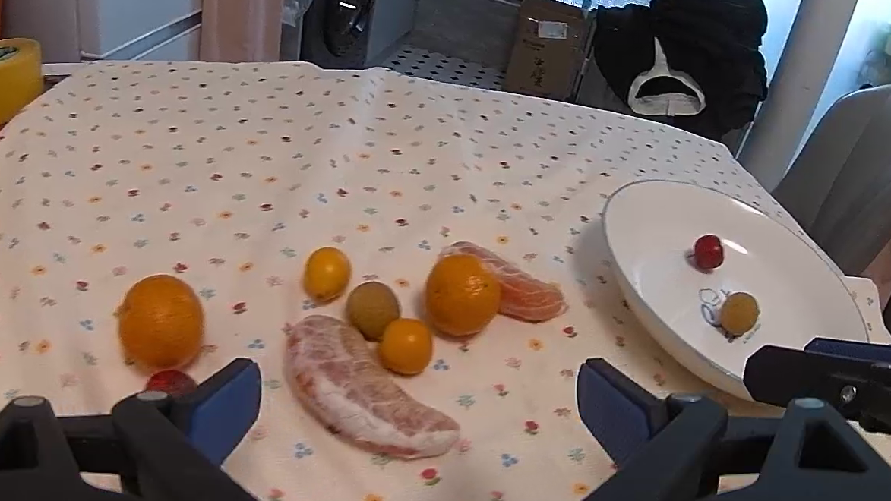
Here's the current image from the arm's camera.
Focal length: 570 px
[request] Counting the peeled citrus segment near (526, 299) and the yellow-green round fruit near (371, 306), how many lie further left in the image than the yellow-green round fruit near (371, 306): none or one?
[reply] none
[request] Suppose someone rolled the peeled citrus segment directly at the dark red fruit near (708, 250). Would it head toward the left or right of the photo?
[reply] right
